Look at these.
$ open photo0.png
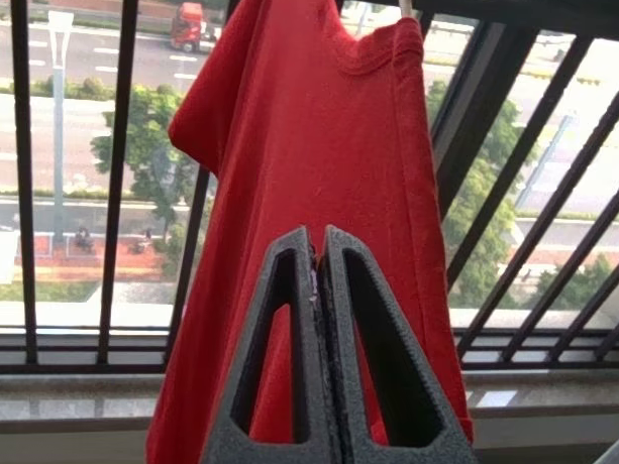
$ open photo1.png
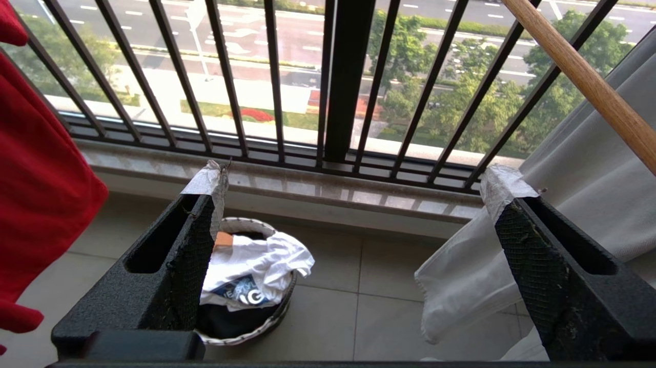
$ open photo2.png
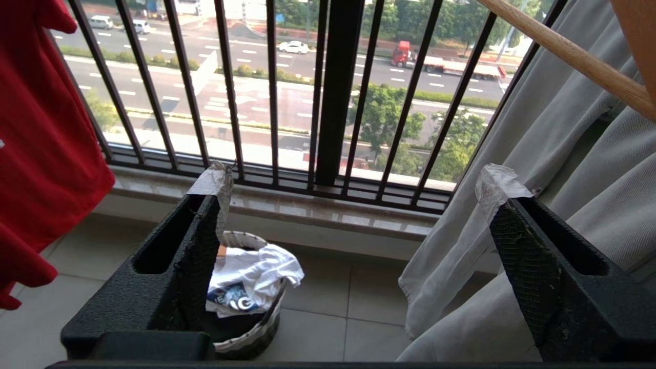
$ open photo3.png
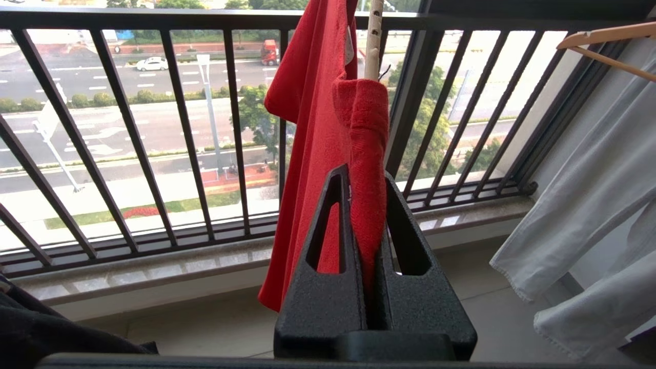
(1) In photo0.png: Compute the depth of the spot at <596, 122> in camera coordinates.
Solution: 130 cm.
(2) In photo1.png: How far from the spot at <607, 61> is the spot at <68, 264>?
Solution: I'd say 156 cm.
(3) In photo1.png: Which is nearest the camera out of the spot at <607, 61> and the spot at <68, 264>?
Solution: That's the spot at <607, 61>.
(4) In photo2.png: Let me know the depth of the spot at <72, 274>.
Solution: I'd say 107 cm.
